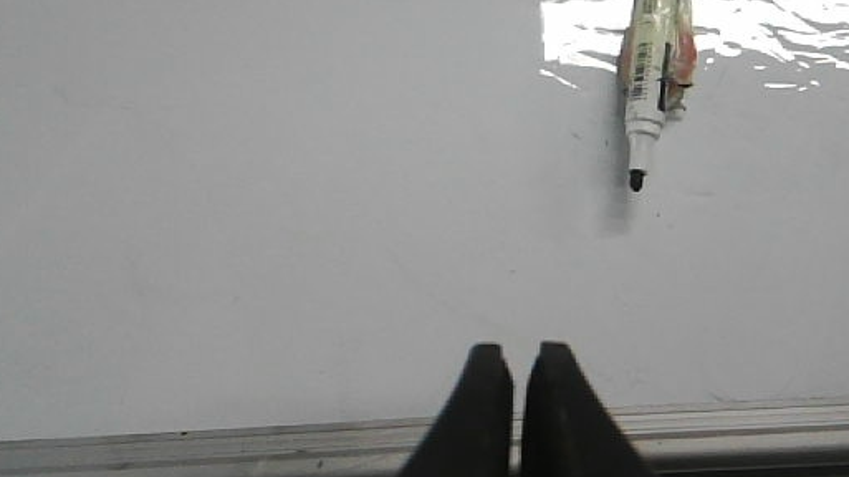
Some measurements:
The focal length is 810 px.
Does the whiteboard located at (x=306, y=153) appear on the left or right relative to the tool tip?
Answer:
left
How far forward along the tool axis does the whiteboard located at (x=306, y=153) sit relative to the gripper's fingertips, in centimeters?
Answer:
20.0
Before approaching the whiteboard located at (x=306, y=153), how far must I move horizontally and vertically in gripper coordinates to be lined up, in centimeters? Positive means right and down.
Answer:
-7.8, 3.2
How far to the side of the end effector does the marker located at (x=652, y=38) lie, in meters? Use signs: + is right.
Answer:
0.052
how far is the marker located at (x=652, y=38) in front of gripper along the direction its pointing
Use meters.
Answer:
0.201
